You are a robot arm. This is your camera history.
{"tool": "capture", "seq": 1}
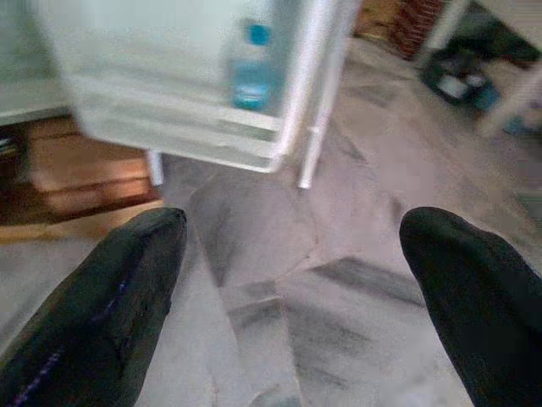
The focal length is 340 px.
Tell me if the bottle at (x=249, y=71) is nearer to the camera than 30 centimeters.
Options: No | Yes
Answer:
No
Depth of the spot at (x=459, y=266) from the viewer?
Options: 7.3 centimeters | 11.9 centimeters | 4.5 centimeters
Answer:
7.3 centimeters
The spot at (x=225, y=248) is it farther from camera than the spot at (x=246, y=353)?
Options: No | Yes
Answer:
Yes
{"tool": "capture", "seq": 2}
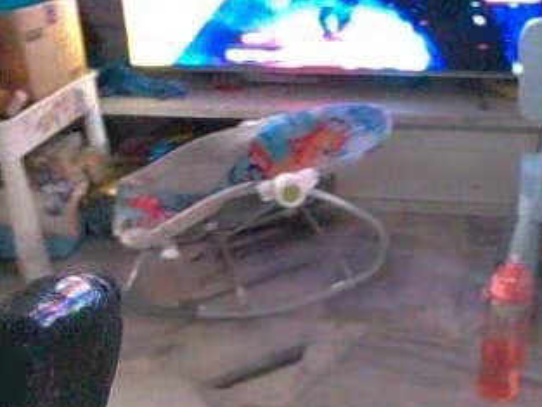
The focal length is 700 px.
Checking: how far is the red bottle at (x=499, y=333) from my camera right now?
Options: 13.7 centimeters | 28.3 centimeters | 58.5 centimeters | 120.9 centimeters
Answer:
120.9 centimeters
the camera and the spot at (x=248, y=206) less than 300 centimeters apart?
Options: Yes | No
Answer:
Yes
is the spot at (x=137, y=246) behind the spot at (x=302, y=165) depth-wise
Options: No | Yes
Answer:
No
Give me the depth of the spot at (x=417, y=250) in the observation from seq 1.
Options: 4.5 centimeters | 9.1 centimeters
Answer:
9.1 centimeters
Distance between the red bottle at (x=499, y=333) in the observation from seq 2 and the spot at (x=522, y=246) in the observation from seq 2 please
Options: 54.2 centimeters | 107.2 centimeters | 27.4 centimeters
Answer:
27.4 centimeters
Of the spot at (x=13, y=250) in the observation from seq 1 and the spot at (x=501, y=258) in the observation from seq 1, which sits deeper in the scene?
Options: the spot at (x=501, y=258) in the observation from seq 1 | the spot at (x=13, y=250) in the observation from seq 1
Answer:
the spot at (x=13, y=250) in the observation from seq 1
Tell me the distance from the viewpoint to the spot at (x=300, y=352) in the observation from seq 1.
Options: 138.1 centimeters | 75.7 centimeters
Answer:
75.7 centimeters
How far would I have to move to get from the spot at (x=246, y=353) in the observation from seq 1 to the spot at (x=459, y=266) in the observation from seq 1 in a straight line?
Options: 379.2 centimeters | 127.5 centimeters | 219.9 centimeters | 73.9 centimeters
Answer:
73.9 centimeters
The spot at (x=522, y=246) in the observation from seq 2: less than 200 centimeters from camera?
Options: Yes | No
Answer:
Yes
